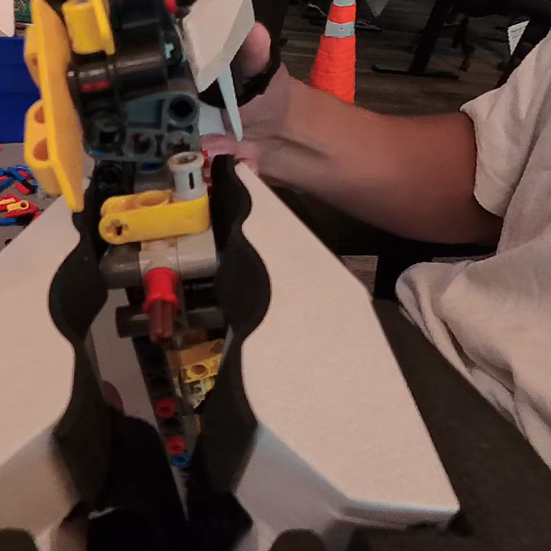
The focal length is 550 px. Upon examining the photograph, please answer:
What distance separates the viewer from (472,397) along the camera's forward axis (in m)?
0.086

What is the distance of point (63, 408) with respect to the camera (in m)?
0.072

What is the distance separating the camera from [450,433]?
80mm

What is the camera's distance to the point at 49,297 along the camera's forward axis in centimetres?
8.9

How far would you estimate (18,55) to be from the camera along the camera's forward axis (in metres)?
0.420

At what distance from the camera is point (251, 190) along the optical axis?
0.396ft

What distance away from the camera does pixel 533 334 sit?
33.7 centimetres

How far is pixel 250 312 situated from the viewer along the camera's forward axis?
0.324 feet

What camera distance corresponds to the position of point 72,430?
2.74 inches
